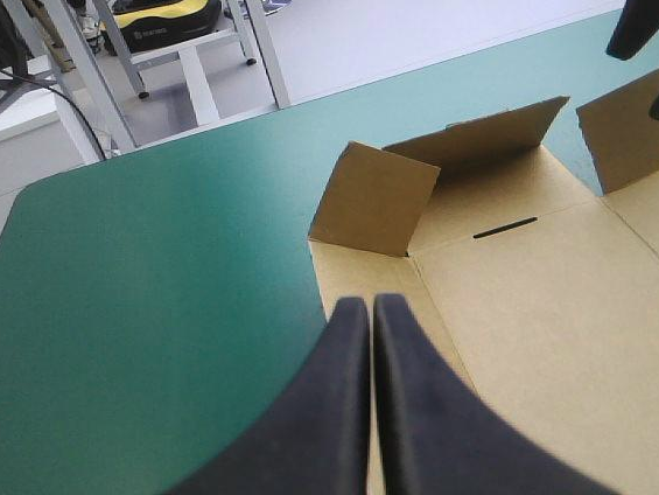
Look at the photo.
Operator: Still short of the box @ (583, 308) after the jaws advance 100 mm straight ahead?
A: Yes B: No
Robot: A
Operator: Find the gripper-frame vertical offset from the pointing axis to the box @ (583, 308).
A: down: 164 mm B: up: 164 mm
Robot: A
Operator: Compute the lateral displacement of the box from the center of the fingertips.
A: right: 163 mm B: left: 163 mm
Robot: A
